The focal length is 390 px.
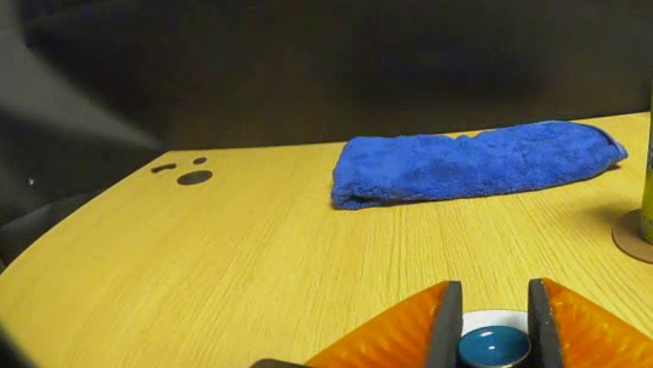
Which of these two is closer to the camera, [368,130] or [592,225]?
[592,225]

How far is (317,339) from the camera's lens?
233mm

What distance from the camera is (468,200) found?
1.237 ft

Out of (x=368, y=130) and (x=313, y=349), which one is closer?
(x=313, y=349)

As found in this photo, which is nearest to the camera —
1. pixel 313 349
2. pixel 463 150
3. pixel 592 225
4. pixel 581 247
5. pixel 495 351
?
pixel 495 351

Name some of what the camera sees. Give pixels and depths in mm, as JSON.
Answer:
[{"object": "teacup lid", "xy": [493, 349], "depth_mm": 106}, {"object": "table", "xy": [231, 270], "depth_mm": 321}]

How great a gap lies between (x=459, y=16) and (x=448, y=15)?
15 millimetres

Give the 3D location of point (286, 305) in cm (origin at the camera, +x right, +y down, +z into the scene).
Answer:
(-3.6, 9.9, 27.0)

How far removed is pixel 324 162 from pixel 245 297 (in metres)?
0.31

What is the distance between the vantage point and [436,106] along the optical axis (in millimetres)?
533

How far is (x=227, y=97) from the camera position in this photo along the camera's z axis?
1.867 feet

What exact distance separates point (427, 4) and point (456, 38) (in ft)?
0.22

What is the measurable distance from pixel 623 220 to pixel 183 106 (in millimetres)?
611

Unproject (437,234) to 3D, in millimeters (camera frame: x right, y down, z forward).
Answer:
(95, 52, 329)

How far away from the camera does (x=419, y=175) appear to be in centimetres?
39.9

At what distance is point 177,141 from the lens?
636 millimetres

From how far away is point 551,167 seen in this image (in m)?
0.37

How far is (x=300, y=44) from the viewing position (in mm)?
503
